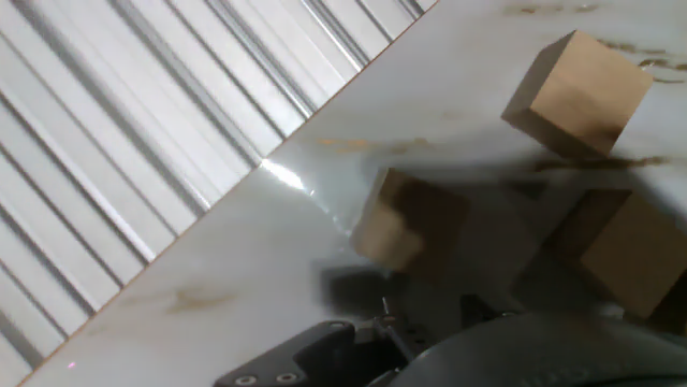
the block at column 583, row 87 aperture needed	6.5 centimetres
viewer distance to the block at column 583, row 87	26.1 centimetres
